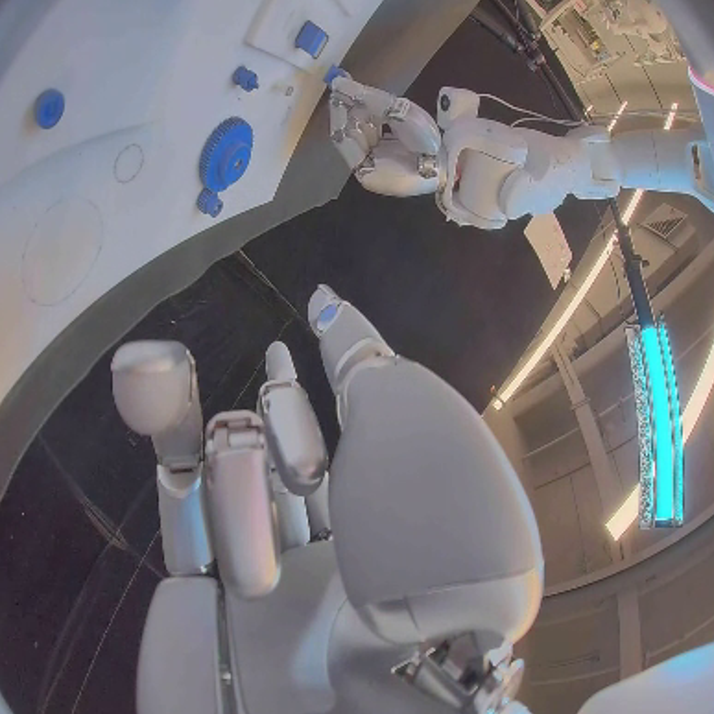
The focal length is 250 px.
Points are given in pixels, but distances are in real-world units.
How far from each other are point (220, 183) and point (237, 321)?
70.1 cm

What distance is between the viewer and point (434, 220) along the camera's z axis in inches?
38.05

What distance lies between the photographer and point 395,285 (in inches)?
40.66

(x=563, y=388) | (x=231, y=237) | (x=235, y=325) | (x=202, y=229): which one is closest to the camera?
(x=202, y=229)

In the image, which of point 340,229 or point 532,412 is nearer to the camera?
point 340,229

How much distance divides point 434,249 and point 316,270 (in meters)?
0.50

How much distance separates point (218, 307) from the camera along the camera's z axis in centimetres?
79.3

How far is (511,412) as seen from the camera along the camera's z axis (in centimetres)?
265.6

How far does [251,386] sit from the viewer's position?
0.80m

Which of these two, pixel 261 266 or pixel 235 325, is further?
pixel 261 266

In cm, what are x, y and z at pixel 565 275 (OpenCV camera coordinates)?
(107.1, -36.5, 100.5)

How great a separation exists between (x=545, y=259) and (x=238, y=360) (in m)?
1.38

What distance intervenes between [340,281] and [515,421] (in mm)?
2650

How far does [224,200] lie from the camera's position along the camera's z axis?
9.72 inches

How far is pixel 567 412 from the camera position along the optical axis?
209.1 centimetres

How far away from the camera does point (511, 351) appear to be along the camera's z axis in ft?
3.62

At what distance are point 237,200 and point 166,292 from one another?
0.410 feet

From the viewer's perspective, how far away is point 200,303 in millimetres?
741

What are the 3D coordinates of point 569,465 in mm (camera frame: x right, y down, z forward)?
(2233, 845, 1929)

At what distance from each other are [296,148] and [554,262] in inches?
49.76

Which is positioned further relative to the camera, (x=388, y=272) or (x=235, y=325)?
(x=388, y=272)

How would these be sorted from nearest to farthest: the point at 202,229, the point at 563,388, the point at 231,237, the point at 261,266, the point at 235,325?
the point at 202,229
the point at 231,237
the point at 235,325
the point at 261,266
the point at 563,388

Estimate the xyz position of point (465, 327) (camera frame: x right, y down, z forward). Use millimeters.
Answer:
(498, -115, 1077)
